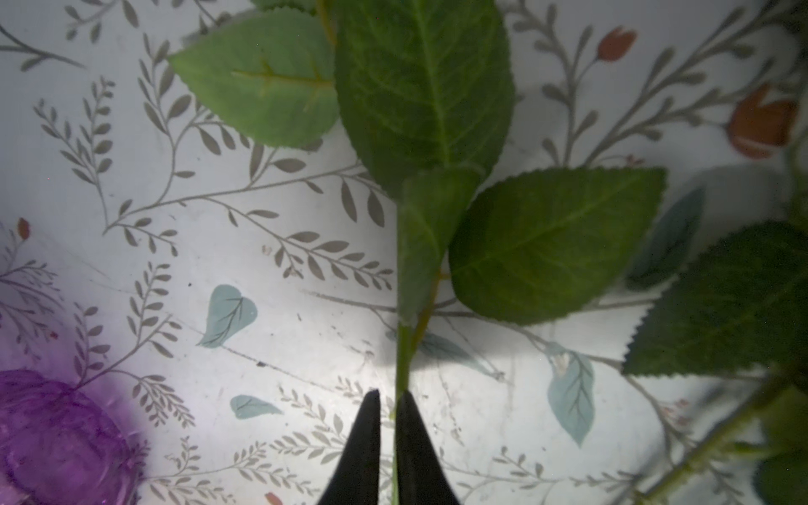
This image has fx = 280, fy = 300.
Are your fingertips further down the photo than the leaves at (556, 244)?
yes
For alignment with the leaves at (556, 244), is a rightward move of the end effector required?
yes
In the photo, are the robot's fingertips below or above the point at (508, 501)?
above
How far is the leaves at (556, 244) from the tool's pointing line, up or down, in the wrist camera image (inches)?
2.3 inches up
